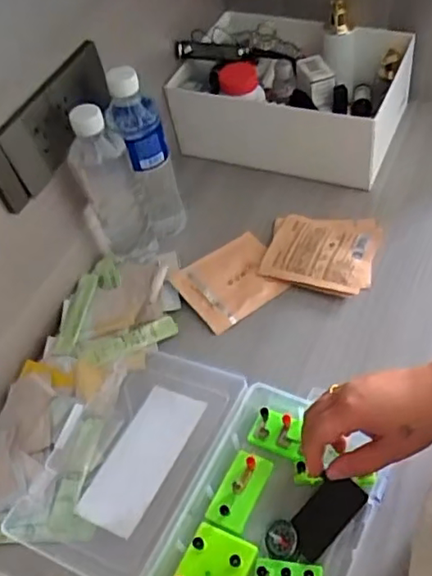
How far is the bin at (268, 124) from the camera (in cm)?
84.7
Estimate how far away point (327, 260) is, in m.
0.73
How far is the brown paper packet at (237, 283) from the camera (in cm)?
73.3
